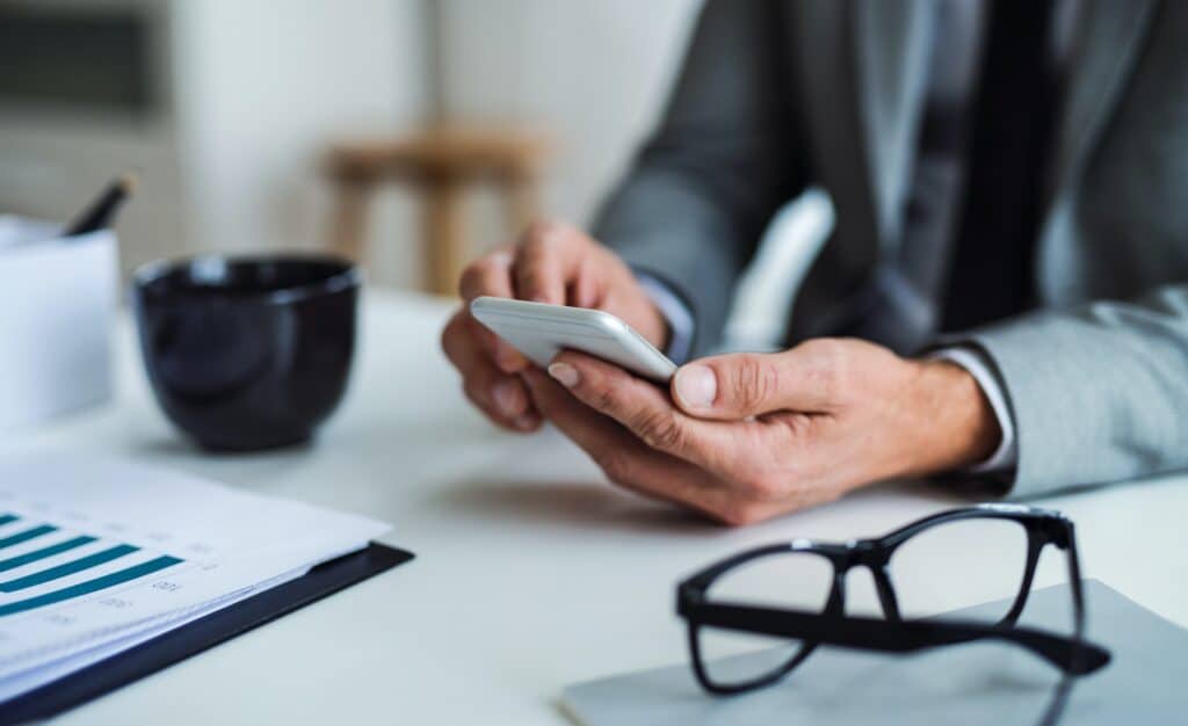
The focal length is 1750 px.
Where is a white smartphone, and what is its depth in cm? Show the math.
Pixel: (571, 333)
Endpoints: (471, 306), (675, 364)
Size in pixels = √((675 − 471)² + (364 − 306)²) = 212 px
True size ≈ 7.9 cm
Depth = focal length × true size / size in pixels = 1750 × 7.9 / 212 = 65.2 cm
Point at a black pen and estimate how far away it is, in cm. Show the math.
Pixel: (103, 207)
Endpoints: (63, 236), (136, 178)
Size in pixels = √((136 − 63)² + (236 − 178)²) = 93 px
True size ≈ 4.8 cm
Depth = focal length × true size / size in pixels = 1750 × 4.8 / 93 = 90.3 cm
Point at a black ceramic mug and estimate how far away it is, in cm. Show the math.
Pixel: (248, 343)
Endpoints: (142, 346), (353, 343)
Size in pixels = √((353 − 142)² + (346 − 343)²) = 211 px
True size ≈ 9.7 cm
Depth = focal length × true size / size in pixels = 1750 × 9.7 / 211 = 80.5 cm
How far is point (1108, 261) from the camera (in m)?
0.933
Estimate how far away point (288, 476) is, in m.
0.789
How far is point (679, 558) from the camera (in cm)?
69.0
